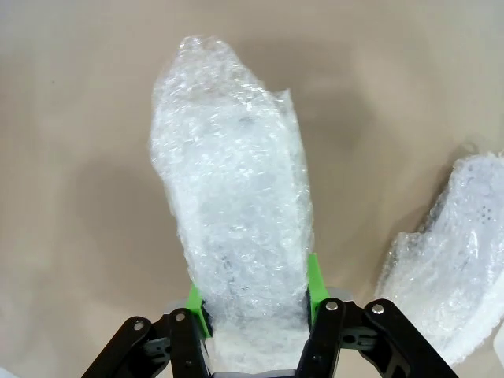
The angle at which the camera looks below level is 74 deg.
